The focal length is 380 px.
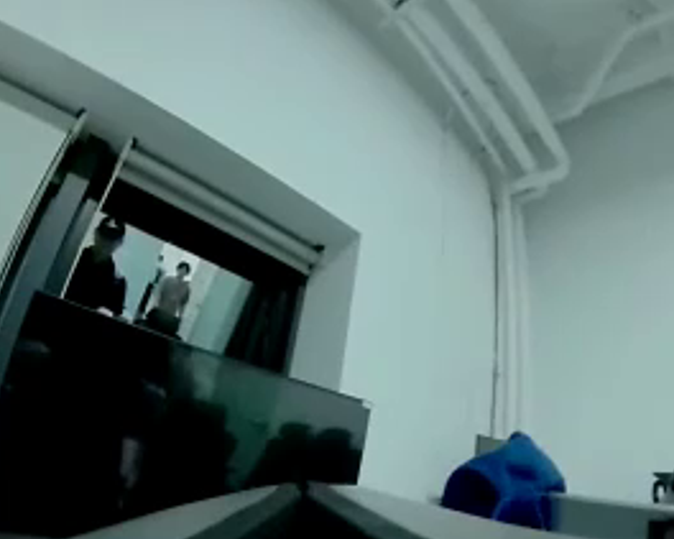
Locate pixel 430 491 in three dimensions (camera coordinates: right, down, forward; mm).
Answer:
(344, 781, 1223)

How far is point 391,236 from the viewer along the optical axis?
136.6 cm

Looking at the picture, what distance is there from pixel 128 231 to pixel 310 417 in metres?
0.761

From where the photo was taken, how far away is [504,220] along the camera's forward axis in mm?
2148

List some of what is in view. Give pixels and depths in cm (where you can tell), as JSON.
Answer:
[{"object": "monitor", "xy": [154, 430], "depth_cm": 44.1}, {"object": "blue cloth", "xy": [506, 478]}]

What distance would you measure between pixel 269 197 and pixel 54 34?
688 mm

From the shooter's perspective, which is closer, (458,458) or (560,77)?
(458,458)

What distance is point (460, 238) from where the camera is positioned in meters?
1.793

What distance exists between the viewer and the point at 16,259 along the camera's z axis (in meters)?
0.708

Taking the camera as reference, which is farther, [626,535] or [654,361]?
[654,361]

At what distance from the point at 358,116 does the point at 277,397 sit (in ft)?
3.789

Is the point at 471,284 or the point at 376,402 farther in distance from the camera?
the point at 471,284

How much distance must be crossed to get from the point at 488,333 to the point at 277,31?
1.583 metres

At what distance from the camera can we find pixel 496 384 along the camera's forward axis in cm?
177.4

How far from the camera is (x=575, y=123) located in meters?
2.380

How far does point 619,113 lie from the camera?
85.96 inches

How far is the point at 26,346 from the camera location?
14.10 inches

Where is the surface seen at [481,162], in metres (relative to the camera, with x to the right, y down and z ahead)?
(0.864, -0.649, 2.240)
